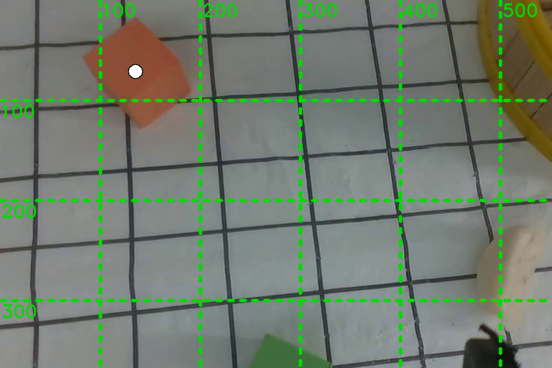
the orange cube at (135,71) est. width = 4 cm
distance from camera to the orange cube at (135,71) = 33 cm
